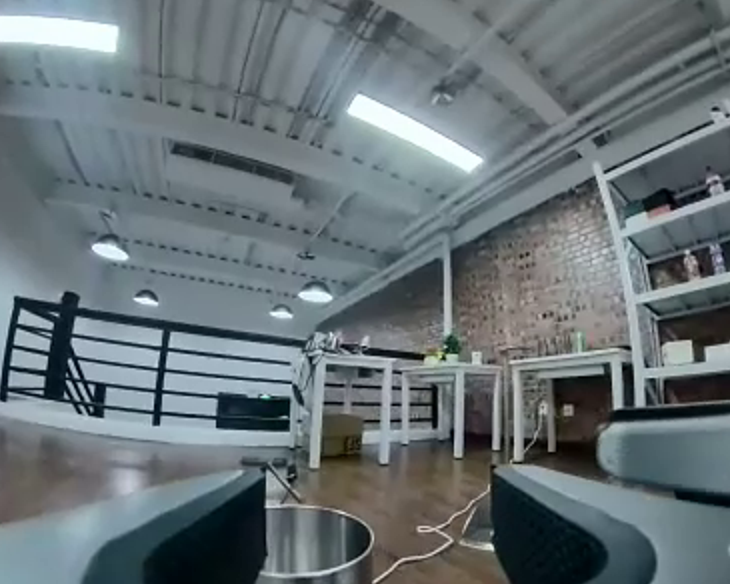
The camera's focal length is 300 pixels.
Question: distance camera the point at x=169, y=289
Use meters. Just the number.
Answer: 5.708

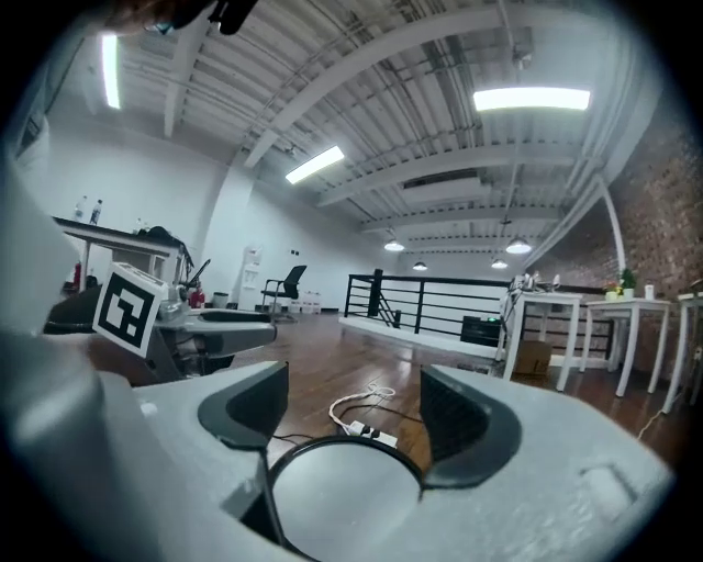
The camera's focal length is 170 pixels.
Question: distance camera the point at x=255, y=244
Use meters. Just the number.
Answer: 2.853

